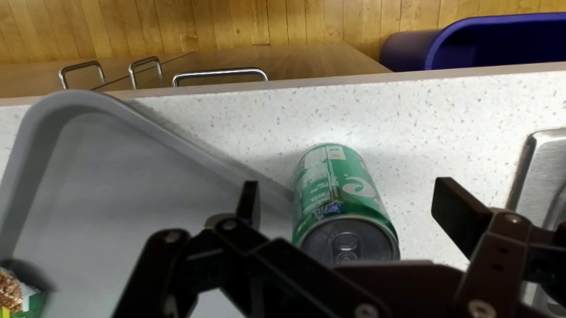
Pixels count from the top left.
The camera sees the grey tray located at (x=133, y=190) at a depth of 27.1cm.
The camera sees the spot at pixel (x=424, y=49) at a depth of 60.7cm.
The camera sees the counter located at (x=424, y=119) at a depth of 24.1cm.
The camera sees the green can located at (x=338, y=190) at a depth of 17.7cm.
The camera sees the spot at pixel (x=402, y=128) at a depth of 24.5cm.
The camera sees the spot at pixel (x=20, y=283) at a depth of 28.7cm.
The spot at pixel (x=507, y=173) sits 25.7cm from the camera.
